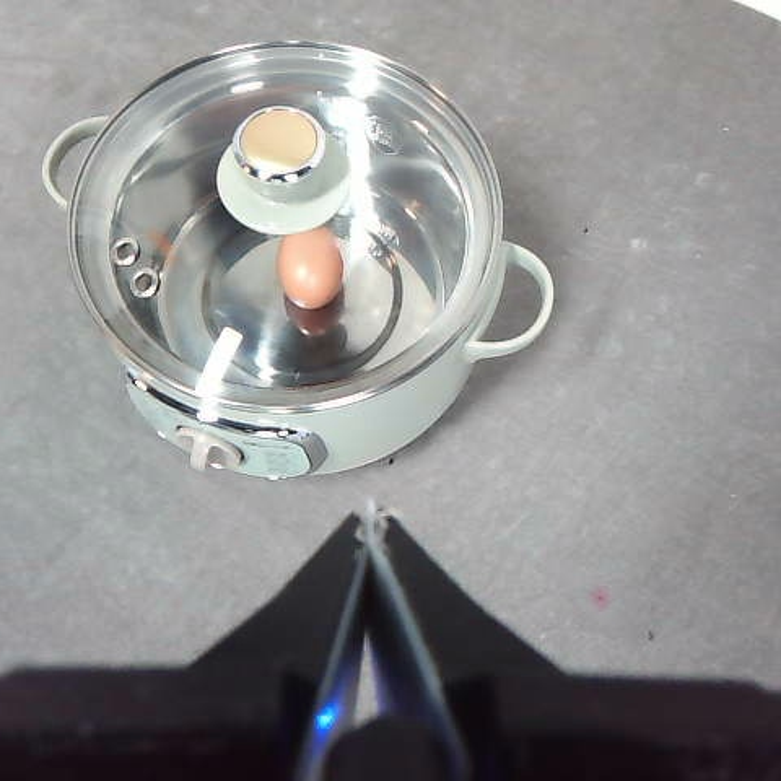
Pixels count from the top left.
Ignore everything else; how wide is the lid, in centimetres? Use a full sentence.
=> From the image, the width of the lid is estimated at 23.6 cm.
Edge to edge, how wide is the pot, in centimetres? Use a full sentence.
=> The physical width of the pot comes out to 23.2 cm.
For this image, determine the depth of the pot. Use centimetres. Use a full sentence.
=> Along the camera's viewing axis, the pot is 43.5 cm out.
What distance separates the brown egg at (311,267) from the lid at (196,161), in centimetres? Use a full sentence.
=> Going straight from the brown egg to the lid covers 10.0 cm.
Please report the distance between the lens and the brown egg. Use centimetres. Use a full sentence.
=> From the viewpoint of this photo, the brown egg is 44.6 cm away.
